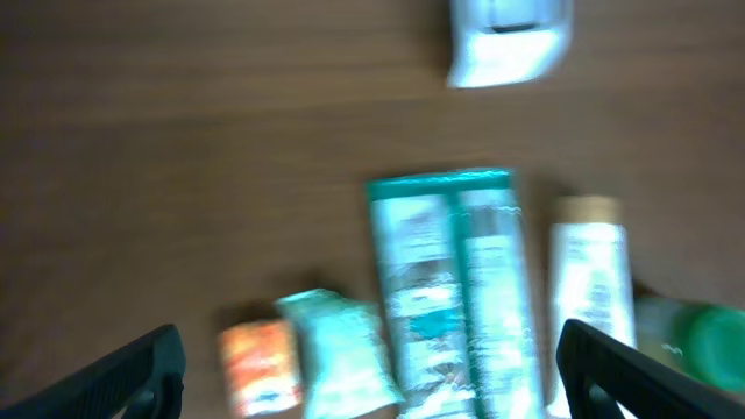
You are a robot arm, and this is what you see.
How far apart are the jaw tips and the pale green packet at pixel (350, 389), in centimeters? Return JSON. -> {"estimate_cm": 25}
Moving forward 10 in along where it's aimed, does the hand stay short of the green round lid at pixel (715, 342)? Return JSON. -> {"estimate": false}
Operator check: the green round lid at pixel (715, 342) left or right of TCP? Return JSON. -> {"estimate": "right"}
